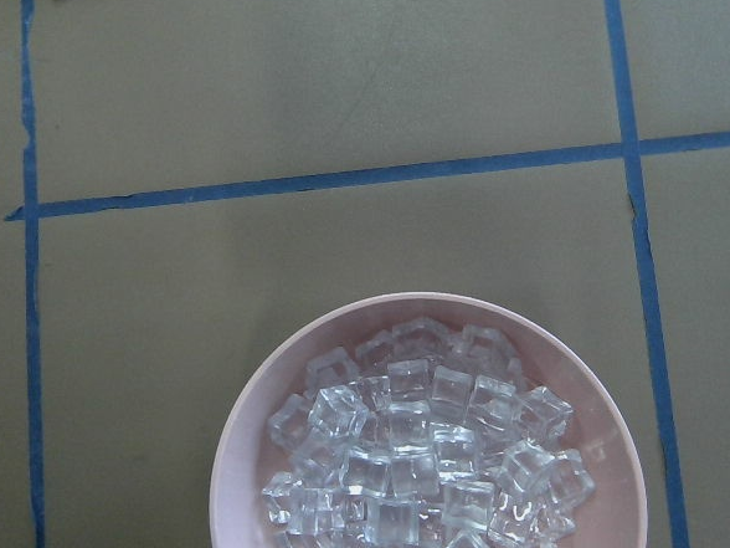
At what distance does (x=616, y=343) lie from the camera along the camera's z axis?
14.20 inches

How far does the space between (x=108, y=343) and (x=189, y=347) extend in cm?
5.6

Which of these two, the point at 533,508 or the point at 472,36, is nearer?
the point at 533,508

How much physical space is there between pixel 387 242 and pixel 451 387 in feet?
0.358

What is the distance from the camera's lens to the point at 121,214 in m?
0.393

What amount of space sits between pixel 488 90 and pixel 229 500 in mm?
295

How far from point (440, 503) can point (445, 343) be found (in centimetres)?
8.5

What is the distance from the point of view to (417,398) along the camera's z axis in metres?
0.315

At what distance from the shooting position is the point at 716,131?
0.368 m

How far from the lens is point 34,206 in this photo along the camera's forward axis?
0.398 m

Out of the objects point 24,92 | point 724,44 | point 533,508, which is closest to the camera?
point 533,508

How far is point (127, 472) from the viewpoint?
1.235 ft

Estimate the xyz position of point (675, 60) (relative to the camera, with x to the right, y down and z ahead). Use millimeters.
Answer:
(202, -139, 374)

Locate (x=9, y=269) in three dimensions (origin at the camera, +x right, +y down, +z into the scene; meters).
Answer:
(-0.246, -0.003, 0.396)

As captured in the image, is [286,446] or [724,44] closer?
[286,446]

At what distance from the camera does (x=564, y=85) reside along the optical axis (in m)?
0.378

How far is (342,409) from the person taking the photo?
311mm

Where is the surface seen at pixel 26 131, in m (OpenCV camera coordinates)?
(-0.239, -0.101, 0.404)

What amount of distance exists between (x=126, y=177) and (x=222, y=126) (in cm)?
7.6

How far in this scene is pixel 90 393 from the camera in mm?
383

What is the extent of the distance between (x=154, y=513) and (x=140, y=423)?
0.059m

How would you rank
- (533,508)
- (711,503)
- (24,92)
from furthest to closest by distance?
(24,92), (711,503), (533,508)

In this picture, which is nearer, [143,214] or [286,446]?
[286,446]
